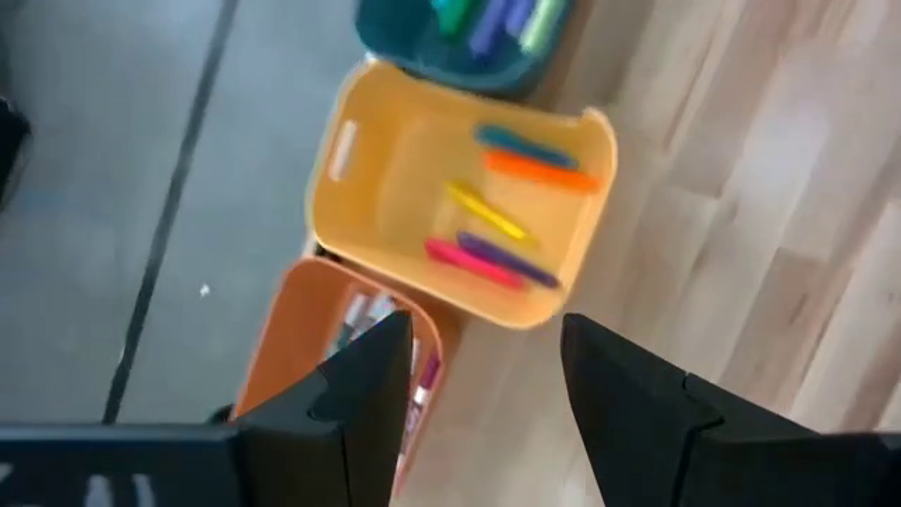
In the frame, is the teal bin near column 387, row 35 left or right of the gripper jaws? Answer in JSON.
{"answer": "left"}
Would moving the orange bin near column 289, row 354 left or right bring it to the horizontal centre of the image? Answer in JSON.
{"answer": "right"}
Which direction should the gripper move sideways to line up with the yellow bin near column 354, row 157? Answer in JSON.
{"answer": "left"}
